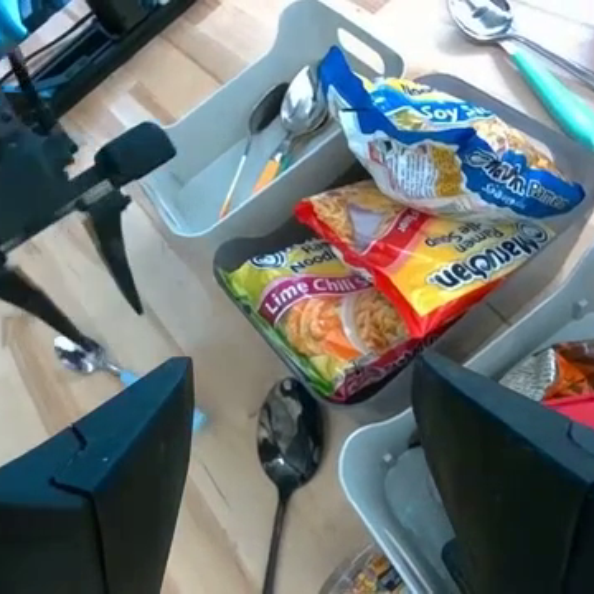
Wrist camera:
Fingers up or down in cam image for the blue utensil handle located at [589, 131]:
up
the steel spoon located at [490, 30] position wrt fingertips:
right: 0.17m, up: 0.10m, forward: 0.38m
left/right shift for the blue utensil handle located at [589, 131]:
right: 0.21m
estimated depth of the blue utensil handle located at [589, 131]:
0.36m
